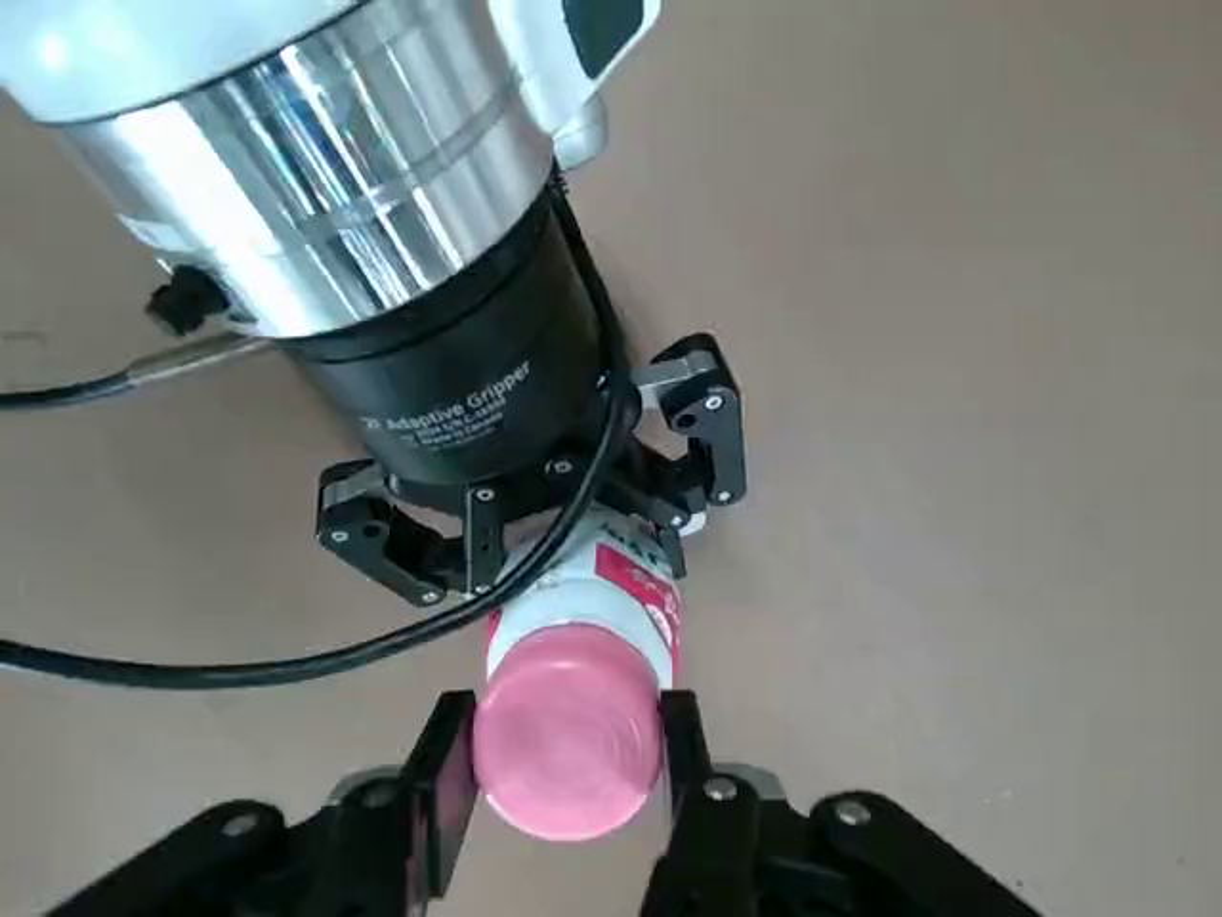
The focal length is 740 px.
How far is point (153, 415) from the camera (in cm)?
34.1
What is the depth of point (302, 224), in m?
0.13
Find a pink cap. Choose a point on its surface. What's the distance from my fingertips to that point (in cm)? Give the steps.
Where the fingertips would meet: pixel (573, 721), depth ≈ 15.6 cm
Pink cap: pixel (568, 747), depth ≈ 14.7 cm
Ahead = object depth - fingertip depth = 14.7 - 15.6 = -0.9 cm
Right of the fingertips ≈ -0.1 cm
Down from the fingertips ≈ 0.2 cm
Total distance = √(ahead² + right² + down²) = √((-0.9)² + (-0.1)² + 0.2²) = 0.9 cm
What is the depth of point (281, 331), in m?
0.14
